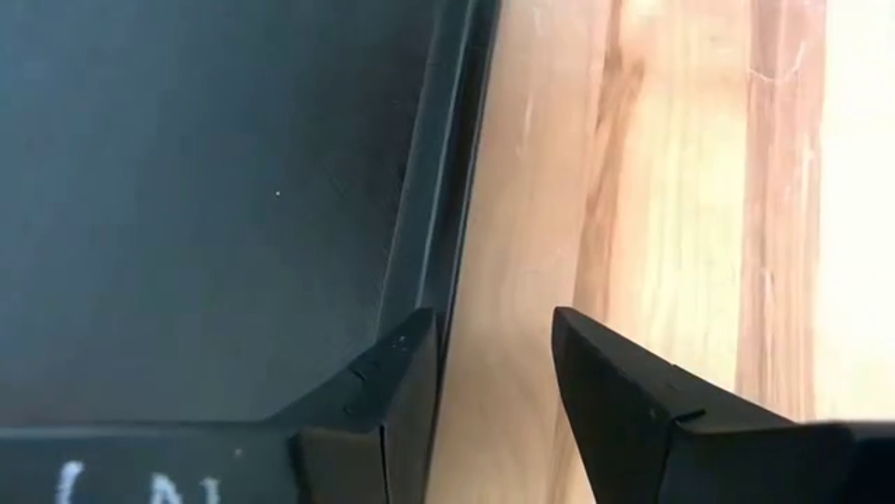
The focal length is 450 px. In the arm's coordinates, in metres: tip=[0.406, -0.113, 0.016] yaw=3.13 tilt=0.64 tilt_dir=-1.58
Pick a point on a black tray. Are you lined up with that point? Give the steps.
Black tray: at (241, 135)
Spot straight below the gripper: (489, 340)
Error right in the picture ≈ -0.075 m
Error up in the picture ≈ 0.063 m
Picture right, in the arm's axes = (cos(yaw), sin(yaw)) = (cos(3.13), sin(3.13)) = (-1.000, 0.012)
Picture up, in the arm's axes = (-sin(yaw), cos(yaw)) = (-0.012, -1.000)
Move = error right × picture right + error up × picture up = -0.075 × (-1.000, 0.012) + 0.063 × (-0.012, -1.000) = (0.074, -0.064) m
Target = tip + move = (0.406, -0.113) + (0.074, -0.064) = (0.480, -0.177) m
Length of the move = √(0.074² + (-0.064)²) = 0.098 m
Lined up (within 0.02 m)? 0.098 ≥ 0.02, so no
